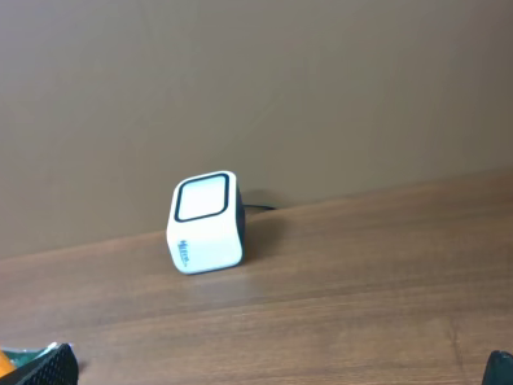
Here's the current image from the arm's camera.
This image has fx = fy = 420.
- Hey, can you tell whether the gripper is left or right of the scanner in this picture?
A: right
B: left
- A
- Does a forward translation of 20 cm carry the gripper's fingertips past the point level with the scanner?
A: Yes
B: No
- B
